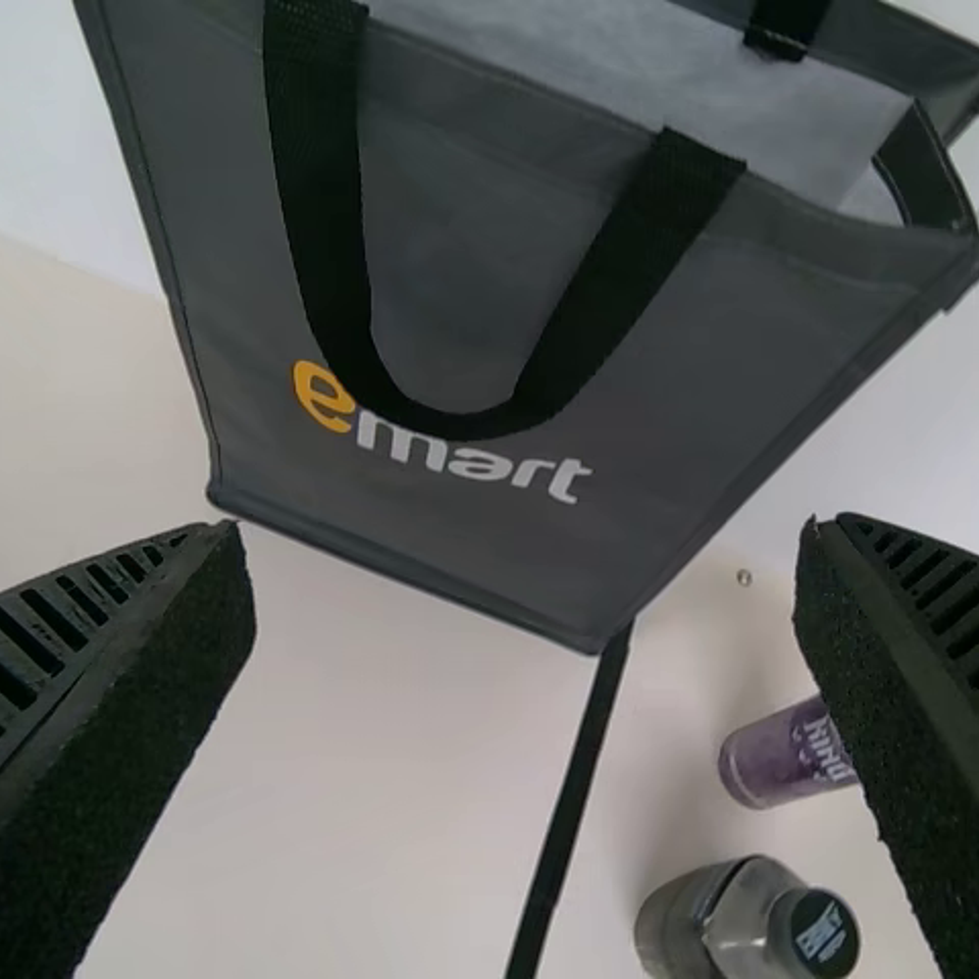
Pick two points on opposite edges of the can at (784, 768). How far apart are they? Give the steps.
Actual size: about 5.1 cm
Endpoints: (763, 719), (797, 797)
Size in the image = sqrt((797 - 763)^2 + (797 - 719)^2) = 85 px
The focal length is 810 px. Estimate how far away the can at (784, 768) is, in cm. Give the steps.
Depth = focal length * actual size / size in the image = 810 * 5.1 / 85 = 48.6 cm
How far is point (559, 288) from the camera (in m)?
0.275
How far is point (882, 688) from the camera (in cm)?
8.5
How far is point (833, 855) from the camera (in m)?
0.561
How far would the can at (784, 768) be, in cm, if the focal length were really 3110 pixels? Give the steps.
Depth = focal length * actual size / size in the image = 3110 * 5.1 / 85 = 186.6 cm
